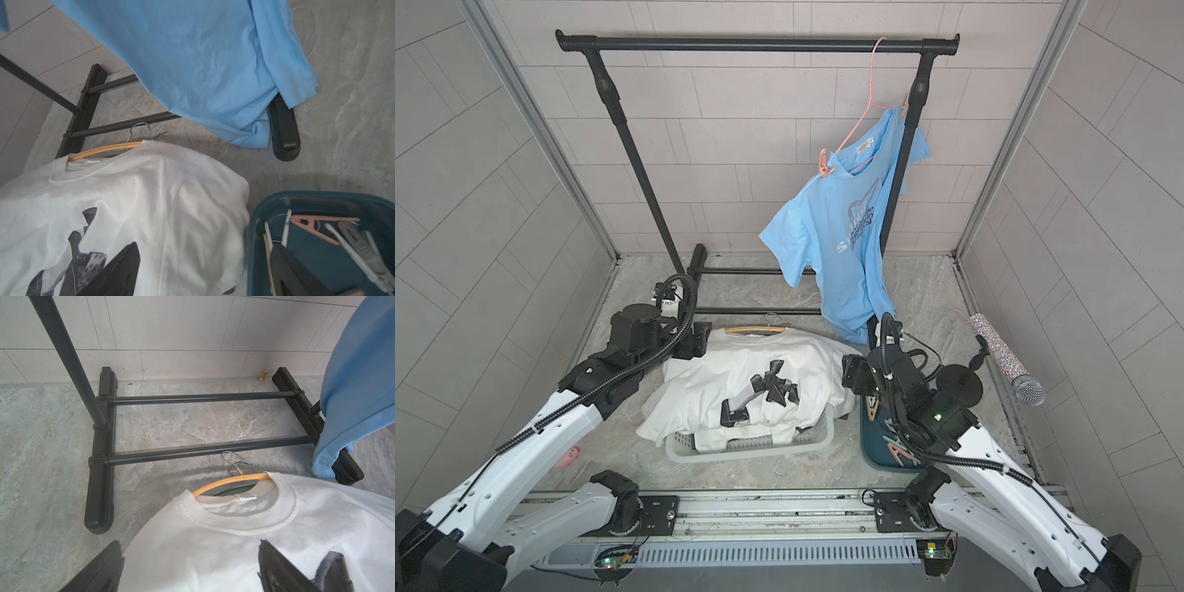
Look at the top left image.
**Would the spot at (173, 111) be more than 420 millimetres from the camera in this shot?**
No

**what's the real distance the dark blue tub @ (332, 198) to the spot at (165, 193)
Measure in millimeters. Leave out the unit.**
194

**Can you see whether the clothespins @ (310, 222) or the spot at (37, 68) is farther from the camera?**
spot at (37, 68)

